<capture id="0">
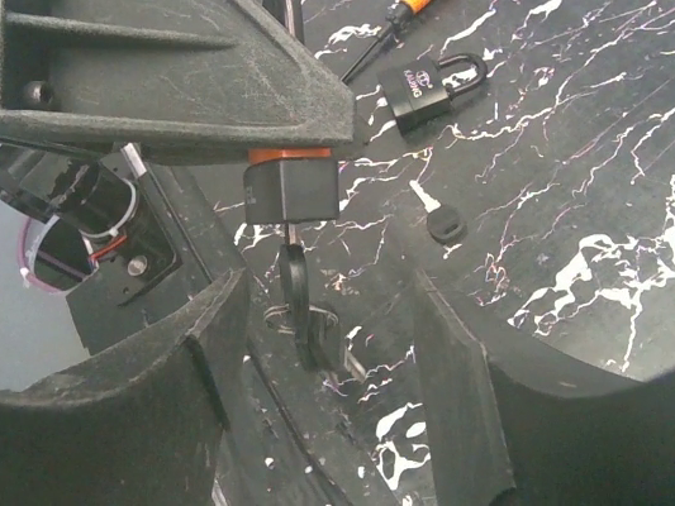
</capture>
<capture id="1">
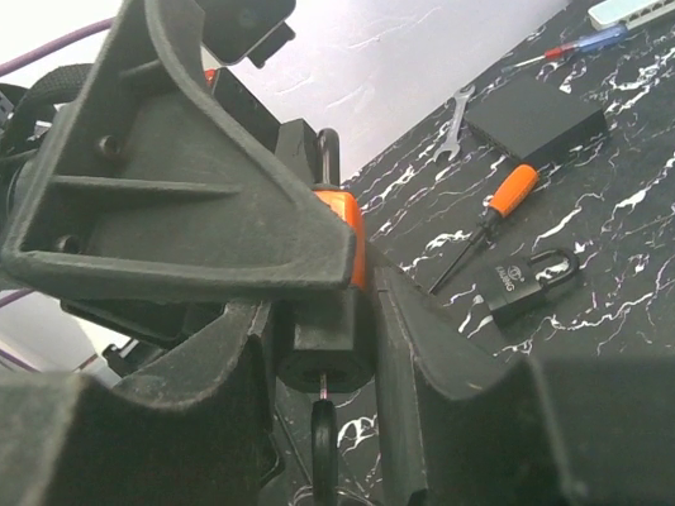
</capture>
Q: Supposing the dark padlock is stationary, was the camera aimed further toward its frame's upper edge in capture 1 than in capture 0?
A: Yes
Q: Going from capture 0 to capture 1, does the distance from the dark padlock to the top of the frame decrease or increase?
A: Increase
